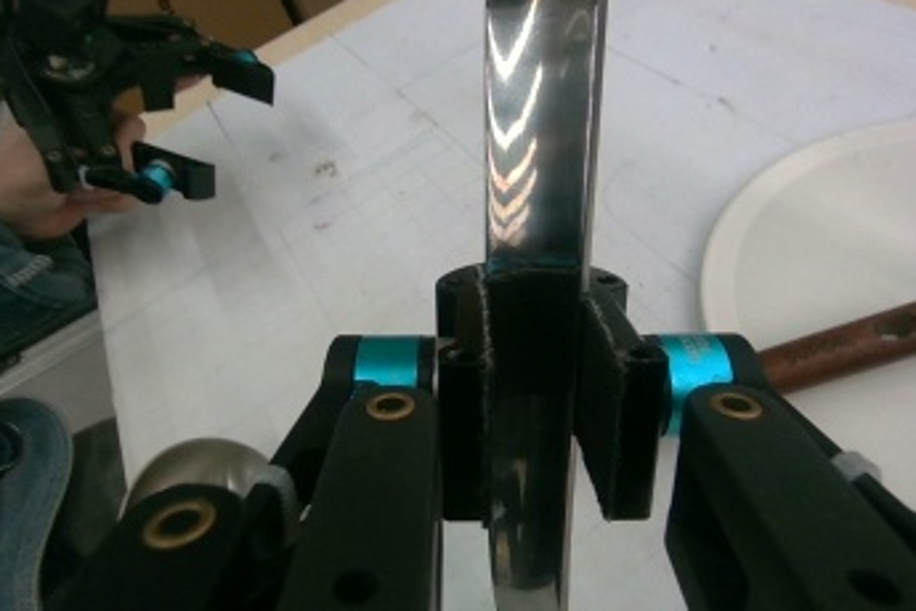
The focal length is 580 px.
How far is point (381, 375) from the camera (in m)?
0.082
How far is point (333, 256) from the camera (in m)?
0.336
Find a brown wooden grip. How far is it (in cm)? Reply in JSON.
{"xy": [914, 328], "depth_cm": 19.3}
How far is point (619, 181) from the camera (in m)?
0.312
